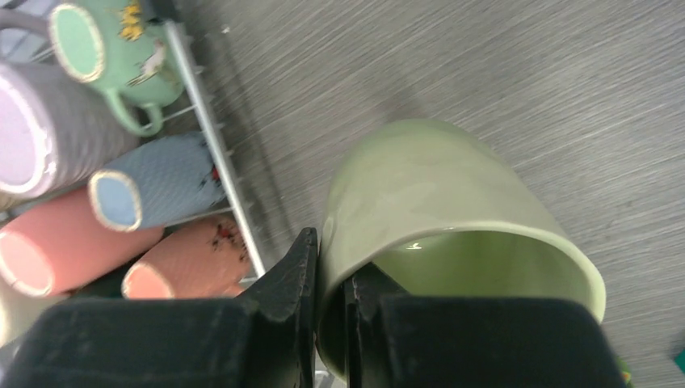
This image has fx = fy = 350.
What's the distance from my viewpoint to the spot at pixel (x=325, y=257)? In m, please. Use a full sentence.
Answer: The camera sees the spot at pixel (x=325, y=257) at a depth of 0.110m.
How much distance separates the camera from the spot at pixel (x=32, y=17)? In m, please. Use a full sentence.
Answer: In camera coordinates, the spot at pixel (x=32, y=17) has a depth of 0.273m.
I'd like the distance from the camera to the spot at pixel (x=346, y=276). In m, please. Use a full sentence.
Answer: The depth of the spot at pixel (x=346, y=276) is 0.094m.
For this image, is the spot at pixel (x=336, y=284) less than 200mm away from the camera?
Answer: yes
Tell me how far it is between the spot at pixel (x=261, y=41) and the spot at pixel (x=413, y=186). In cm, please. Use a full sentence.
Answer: distance from the spot at pixel (x=261, y=41) to the spot at pixel (x=413, y=186) is roughly 26.0cm
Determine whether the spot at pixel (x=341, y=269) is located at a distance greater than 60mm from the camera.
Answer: yes
